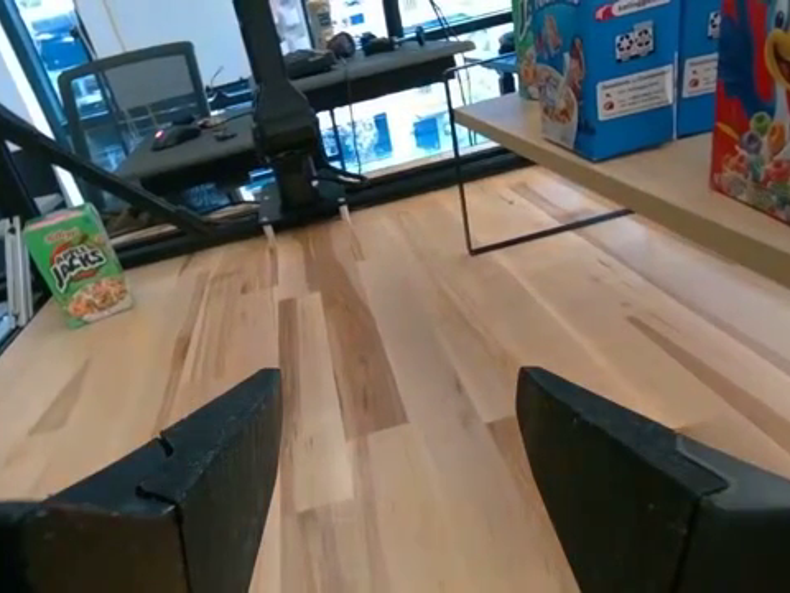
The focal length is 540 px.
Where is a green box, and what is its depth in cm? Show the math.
Location: (66, 238)
Edge pixels: (54, 212), (101, 317)
Size in pixels = sqrt((101 - 54)^2 + (317 - 212)^2) = 115 px
True size: about 12.7 cm
Distance from the camera = focal length * true size / size in pixels = 540 * 12.7 / 115 = 59.6 cm
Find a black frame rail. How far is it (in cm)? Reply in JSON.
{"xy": [599, 216], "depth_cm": 56.3}
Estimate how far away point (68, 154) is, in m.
0.675
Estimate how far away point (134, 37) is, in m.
3.075
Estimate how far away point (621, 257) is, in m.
0.481
